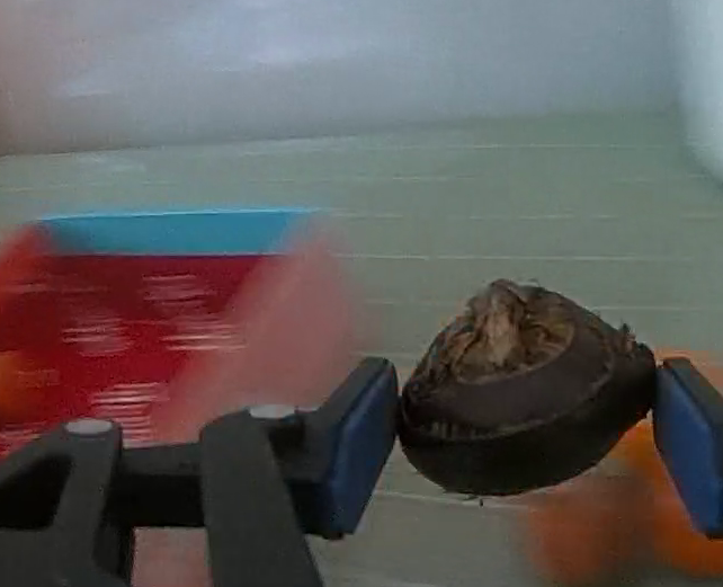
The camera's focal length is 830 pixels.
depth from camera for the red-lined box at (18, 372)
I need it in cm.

33.7

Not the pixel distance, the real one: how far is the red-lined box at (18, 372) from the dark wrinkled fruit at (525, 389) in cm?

28.0

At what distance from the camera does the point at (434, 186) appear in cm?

42.2

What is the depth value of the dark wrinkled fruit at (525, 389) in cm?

11.6

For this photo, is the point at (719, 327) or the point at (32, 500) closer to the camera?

point at (32, 500)

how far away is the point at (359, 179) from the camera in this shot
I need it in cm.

45.1

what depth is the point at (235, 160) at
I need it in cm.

52.4

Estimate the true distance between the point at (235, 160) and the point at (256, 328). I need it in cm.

28.2

